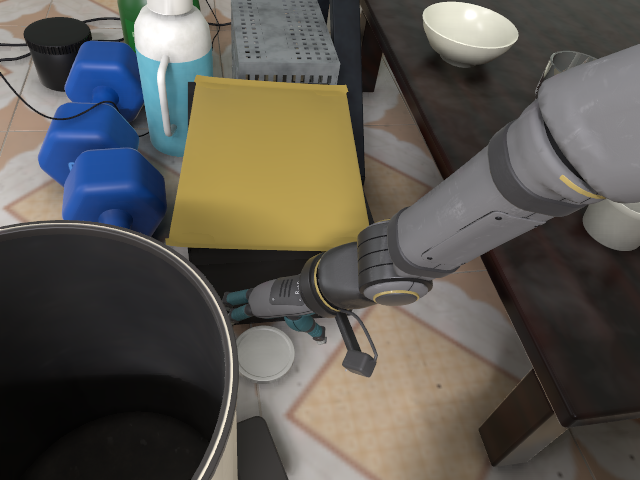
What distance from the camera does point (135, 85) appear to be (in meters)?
0.925

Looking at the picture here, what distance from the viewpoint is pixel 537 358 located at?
1.501 feet

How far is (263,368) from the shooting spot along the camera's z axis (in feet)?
2.210

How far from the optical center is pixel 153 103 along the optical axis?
86.2 centimetres

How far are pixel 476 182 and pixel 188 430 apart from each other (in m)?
0.452

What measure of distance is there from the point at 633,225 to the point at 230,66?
921 mm

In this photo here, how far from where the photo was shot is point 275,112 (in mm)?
742

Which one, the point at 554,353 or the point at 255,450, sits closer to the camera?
the point at 554,353

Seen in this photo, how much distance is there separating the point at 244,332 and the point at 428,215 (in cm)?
41.7

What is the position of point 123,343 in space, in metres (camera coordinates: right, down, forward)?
(-0.186, 0.098, 0.482)

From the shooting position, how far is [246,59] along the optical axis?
81.6 cm

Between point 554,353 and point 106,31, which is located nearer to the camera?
point 554,353

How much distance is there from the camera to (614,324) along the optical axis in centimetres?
48.1

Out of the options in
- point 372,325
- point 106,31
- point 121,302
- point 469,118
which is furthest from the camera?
point 106,31

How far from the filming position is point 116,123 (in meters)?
0.808

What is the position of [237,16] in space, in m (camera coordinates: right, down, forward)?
(-0.147, -0.399, 0.909)

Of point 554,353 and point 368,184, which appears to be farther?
point 368,184

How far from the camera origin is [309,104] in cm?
77.0

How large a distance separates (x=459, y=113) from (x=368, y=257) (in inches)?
13.80

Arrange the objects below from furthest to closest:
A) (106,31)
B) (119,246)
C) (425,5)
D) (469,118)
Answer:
1. (106,31)
2. (425,5)
3. (469,118)
4. (119,246)

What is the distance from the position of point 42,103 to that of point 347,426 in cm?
84.7

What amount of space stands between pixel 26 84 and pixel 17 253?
833 millimetres

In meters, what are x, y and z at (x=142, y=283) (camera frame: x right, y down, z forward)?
(-0.140, 0.034, 0.401)
